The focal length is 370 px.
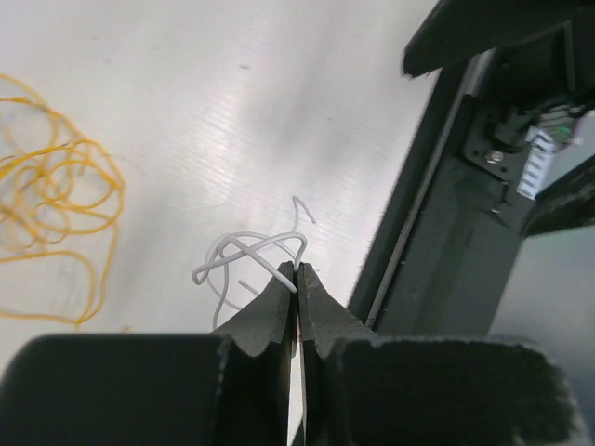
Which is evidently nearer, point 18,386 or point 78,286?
point 18,386

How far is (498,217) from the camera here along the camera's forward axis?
0.377 meters

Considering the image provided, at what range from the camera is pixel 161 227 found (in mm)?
285

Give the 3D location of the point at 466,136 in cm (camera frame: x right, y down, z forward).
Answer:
(16.4, -9.1, 35.8)

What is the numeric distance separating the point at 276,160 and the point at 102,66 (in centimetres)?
14.6

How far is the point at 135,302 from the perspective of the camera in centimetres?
28.3

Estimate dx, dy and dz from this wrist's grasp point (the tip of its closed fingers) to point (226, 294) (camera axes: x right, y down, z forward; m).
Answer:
(-0.060, 0.037, 0.155)

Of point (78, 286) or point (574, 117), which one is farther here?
point (574, 117)

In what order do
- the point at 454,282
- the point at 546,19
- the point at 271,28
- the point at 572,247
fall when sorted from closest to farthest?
the point at 546,19 → the point at 271,28 → the point at 454,282 → the point at 572,247

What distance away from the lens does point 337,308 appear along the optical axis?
9.6 cm

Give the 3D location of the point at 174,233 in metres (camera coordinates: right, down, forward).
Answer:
(-0.099, 0.004, 0.288)

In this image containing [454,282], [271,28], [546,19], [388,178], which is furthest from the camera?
[454,282]

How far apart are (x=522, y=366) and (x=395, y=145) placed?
0.332 meters

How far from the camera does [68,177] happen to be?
26.3 cm

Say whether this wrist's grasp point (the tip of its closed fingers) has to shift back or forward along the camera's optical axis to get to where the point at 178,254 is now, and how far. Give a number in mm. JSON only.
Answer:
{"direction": "forward", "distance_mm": 141}

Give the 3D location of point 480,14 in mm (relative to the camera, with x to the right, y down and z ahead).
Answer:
(70, -84, 141)

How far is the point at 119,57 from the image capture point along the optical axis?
0.268 m

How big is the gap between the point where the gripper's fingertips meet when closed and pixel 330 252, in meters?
0.183

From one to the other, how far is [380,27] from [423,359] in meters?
0.361

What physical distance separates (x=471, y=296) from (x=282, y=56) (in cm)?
29.7

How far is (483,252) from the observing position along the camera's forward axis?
1.231 feet

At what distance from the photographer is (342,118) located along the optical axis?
12.79 inches

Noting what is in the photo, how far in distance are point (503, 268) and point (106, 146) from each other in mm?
392

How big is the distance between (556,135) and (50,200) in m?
0.489

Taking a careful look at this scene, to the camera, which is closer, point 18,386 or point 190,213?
point 18,386

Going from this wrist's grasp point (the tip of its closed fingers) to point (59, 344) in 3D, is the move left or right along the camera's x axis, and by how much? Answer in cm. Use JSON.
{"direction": "left", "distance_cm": 2.0}

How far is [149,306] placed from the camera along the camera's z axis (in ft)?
0.939
